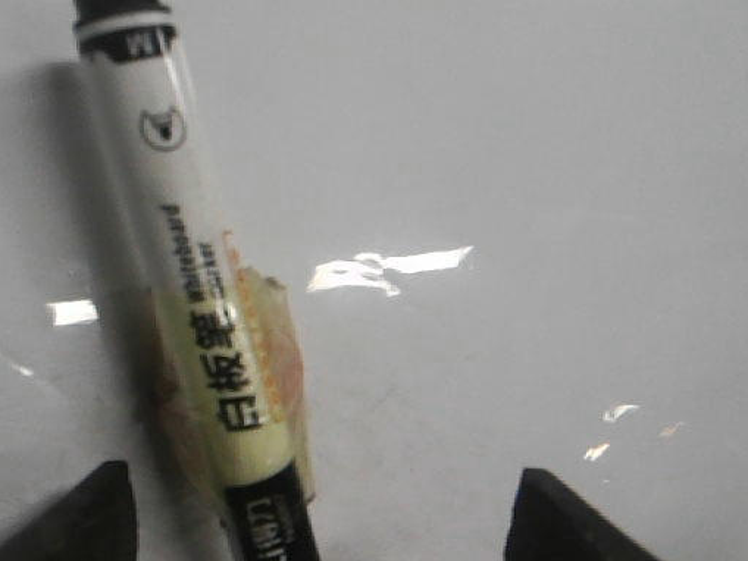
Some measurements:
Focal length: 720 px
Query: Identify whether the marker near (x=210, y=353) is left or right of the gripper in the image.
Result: Left
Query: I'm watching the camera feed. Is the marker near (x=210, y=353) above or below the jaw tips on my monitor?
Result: Above
